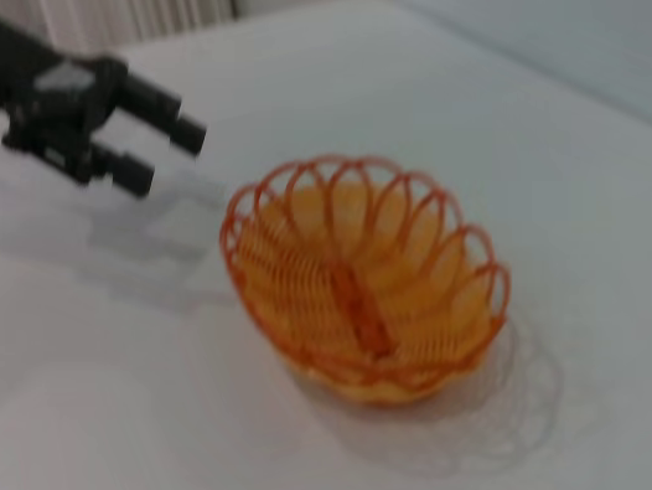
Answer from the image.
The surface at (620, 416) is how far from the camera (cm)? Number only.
32.6
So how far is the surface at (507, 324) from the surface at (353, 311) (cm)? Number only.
7.8
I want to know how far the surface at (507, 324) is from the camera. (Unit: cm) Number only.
37.8
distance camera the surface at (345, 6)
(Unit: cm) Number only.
80.4
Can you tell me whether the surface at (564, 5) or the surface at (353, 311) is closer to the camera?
surface at (353, 311)
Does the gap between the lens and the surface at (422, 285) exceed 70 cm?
no
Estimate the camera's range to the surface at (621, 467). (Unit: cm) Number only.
30.5
